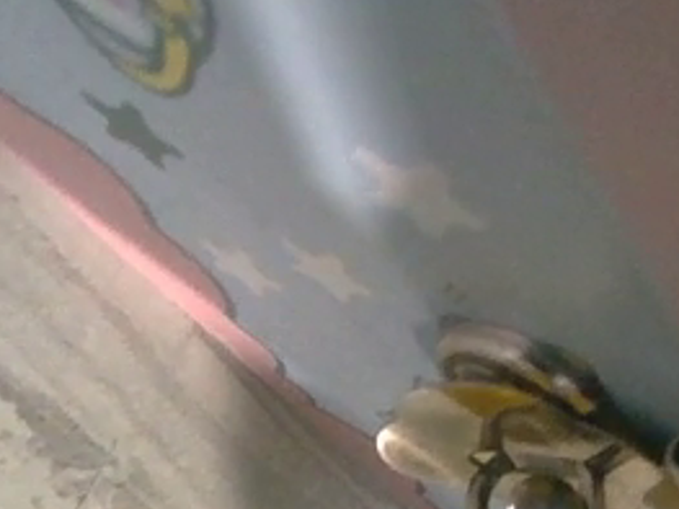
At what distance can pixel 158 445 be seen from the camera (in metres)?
0.096

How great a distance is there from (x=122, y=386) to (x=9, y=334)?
0.038 feet

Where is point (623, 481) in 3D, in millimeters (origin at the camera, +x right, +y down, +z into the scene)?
(20, 16, 70)

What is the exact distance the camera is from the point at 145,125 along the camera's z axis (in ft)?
0.238

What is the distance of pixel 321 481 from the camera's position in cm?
11.1

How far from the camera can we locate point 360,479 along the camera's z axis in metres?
0.114

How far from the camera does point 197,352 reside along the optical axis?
0.322ft

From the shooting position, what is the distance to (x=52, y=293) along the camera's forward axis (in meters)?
0.088

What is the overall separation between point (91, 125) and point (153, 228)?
0.012 meters

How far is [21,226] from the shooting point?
0.281 ft

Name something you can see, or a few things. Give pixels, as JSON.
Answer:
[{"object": "tin", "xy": [300, 73]}]

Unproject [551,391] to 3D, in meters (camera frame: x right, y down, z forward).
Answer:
(0.014, 0.009, 0.067)

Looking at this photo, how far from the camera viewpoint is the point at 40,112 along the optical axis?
7.9cm
